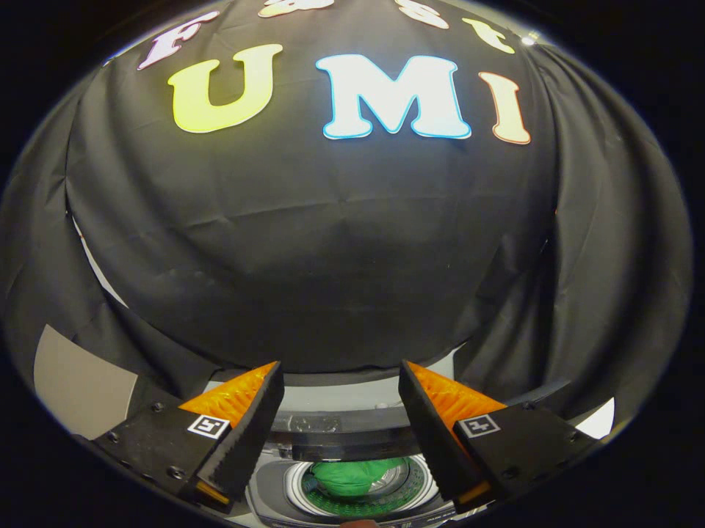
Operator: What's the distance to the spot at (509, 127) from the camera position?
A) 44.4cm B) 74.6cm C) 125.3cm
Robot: A) 44.4cm
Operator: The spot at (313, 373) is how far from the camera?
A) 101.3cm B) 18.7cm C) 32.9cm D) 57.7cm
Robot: A) 101.3cm
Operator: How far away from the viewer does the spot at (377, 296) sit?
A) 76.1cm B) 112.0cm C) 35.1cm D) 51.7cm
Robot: A) 76.1cm
